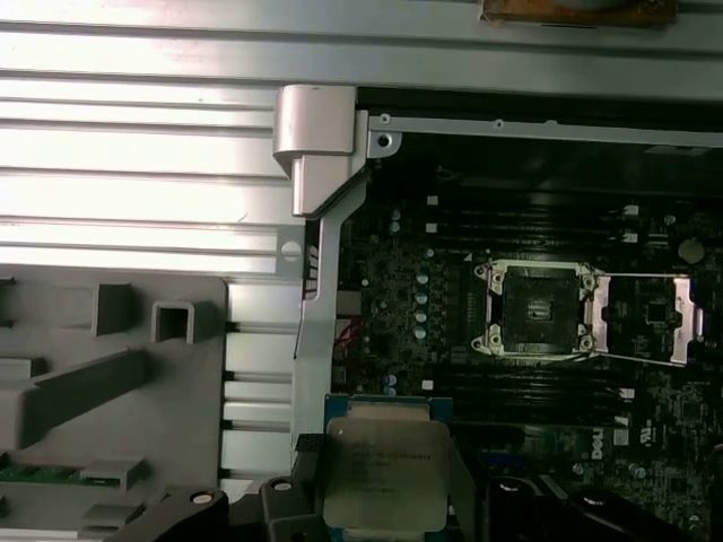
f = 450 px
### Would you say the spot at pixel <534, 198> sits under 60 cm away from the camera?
yes

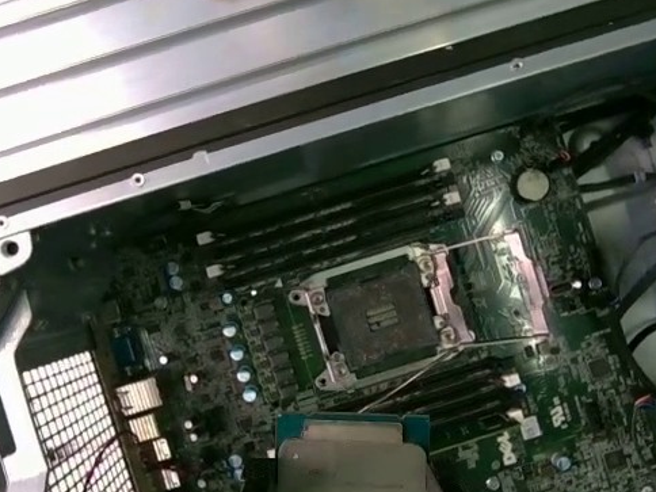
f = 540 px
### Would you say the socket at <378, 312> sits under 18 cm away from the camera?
no

